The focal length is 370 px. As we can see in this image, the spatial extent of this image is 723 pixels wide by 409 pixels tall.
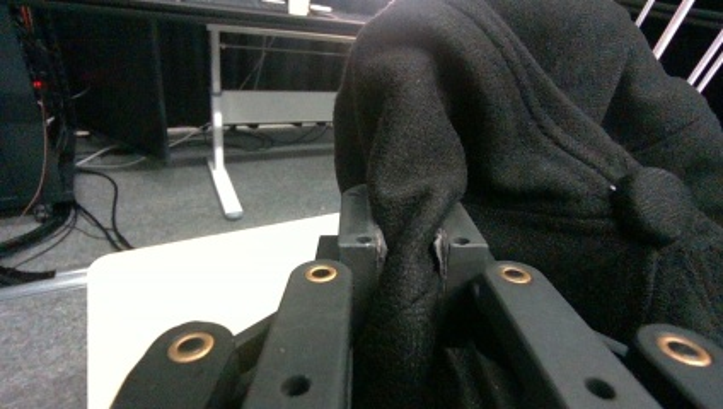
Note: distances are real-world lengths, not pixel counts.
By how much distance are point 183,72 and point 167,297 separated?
174.6 centimetres

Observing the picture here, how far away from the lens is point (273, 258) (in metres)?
0.484

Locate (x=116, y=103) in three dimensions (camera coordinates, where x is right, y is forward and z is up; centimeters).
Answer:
(-99.0, 148.5, 41.3)

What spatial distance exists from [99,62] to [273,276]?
4.840 ft

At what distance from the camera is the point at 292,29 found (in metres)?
1.017

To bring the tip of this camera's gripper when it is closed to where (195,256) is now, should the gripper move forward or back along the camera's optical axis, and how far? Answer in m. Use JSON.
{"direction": "forward", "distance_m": 0.345}

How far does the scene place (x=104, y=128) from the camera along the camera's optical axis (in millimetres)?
1608

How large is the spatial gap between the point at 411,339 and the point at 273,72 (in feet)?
6.440

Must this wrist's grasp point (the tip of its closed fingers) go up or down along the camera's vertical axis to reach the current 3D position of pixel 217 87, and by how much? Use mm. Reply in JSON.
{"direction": "up", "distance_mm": 479}

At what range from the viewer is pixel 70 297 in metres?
1.073

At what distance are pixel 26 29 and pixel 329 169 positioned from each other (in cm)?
125.9

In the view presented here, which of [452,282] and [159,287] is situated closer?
[452,282]

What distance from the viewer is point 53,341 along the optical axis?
952 millimetres

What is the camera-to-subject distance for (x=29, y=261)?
3.774ft

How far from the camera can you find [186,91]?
1876mm

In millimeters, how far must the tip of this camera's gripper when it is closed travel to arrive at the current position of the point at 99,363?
353

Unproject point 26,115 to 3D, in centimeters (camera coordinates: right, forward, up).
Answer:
(-106.6, 116.9, 28.7)

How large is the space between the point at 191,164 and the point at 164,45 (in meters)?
0.567

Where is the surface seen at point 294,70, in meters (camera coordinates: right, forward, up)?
(-0.346, 1.896, 0.690)

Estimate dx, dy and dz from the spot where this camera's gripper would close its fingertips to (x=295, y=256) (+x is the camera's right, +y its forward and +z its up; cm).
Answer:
(-9.7, 38.1, -6.1)

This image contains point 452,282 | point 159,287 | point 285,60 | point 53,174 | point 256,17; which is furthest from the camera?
point 285,60

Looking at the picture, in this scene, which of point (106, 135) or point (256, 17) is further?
point (106, 135)

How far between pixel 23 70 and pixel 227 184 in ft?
2.388

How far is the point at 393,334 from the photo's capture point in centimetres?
7.5

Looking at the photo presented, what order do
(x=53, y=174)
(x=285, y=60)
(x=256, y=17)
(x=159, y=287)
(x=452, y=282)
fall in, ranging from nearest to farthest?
(x=452, y=282) → (x=159, y=287) → (x=256, y=17) → (x=53, y=174) → (x=285, y=60)

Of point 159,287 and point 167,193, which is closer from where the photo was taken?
point 159,287

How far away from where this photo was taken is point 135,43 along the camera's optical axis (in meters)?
1.282
